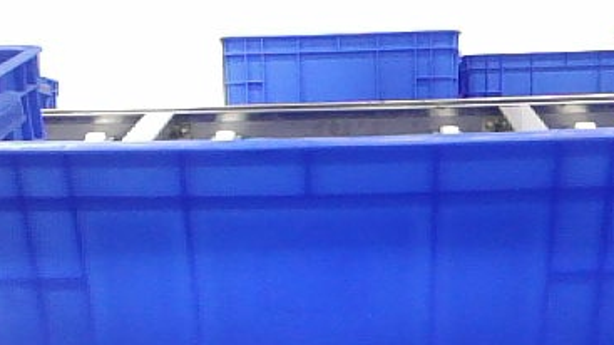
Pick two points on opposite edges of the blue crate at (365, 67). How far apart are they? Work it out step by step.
Actual size ≈ 42.4 cm
Edges: (225, 71), (457, 64)
Size in pixels = sqrt((457 - 225)^2 + (71 - 64)^2) = 232 px
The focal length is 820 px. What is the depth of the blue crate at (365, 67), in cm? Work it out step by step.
Distance = focal length * actual size / size in pixels = 820 * 42.4 / 232 = 149.9 cm
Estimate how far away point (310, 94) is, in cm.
151.9
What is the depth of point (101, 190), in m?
0.464
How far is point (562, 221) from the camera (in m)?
0.456
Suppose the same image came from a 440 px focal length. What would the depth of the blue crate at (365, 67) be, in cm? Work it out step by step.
Distance = focal length * actual size / size in pixels = 440 * 42.4 / 232 = 80.4 cm
